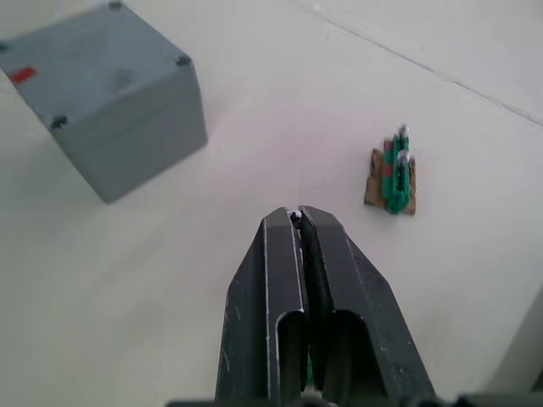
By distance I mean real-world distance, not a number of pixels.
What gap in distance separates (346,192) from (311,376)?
0.130 meters

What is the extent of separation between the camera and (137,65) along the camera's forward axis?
0.157m

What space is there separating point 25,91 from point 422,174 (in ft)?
0.678

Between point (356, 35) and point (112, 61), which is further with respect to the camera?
point (356, 35)

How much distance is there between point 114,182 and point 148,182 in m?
0.021

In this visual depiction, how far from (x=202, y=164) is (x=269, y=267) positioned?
0.466ft

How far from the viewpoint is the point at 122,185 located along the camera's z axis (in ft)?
0.582

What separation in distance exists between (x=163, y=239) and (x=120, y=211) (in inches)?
1.24

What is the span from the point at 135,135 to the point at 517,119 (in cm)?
24.5

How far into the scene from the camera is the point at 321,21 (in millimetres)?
292

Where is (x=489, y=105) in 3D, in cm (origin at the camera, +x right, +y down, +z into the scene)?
(15.4, -6.9, 23.3)

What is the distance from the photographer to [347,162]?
20.3 cm

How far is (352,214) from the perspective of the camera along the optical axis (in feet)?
0.590

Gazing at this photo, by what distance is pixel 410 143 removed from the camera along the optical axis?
8.27 inches

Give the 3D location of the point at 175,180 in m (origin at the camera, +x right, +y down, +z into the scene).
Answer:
(-0.057, -0.013, 0.193)

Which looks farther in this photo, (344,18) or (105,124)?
(344,18)

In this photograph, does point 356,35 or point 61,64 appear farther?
point 356,35

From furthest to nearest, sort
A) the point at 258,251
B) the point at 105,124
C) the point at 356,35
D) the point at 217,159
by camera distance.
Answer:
the point at 356,35
the point at 217,159
the point at 105,124
the point at 258,251

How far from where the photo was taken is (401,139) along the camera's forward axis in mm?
186

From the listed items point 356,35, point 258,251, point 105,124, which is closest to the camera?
point 258,251

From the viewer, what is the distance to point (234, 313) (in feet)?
0.204

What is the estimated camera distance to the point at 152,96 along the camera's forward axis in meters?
0.153

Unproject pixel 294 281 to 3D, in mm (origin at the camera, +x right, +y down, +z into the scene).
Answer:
(4, 16, 65)
